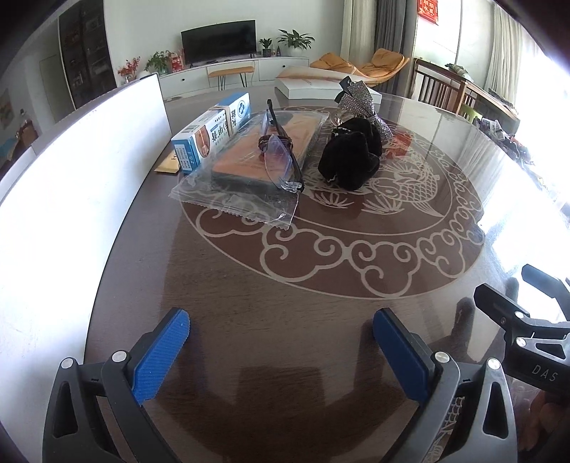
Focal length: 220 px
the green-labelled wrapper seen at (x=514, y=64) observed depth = No green-labelled wrapper in view
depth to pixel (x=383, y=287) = 128 mm
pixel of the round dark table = (x=249, y=285)
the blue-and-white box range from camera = 192 mm
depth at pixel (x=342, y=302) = 123 mm
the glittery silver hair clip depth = 188 mm
